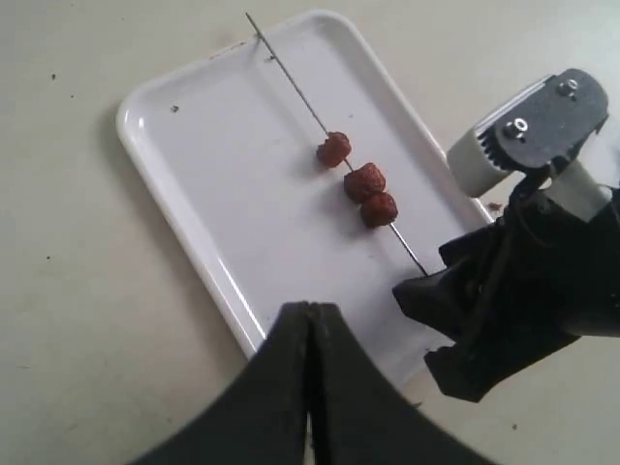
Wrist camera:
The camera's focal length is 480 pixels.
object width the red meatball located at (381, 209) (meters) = 0.024
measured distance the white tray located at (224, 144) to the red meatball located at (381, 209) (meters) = 0.120
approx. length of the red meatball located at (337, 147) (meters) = 0.026
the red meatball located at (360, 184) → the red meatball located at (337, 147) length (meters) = 0.031
